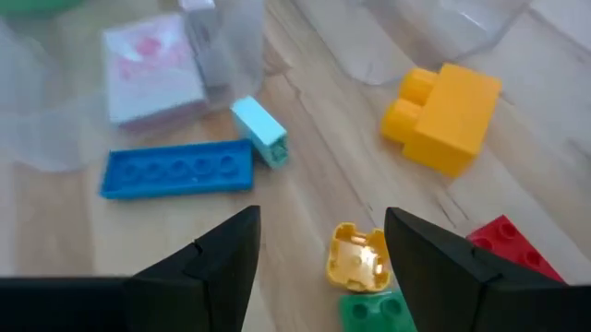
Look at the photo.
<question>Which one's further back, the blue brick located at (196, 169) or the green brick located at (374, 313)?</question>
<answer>The blue brick.</answer>
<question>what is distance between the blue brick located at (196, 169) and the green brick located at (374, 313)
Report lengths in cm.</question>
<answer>About 13.5 cm.</answer>
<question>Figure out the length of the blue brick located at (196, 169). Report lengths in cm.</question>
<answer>About 9.8 cm.</answer>
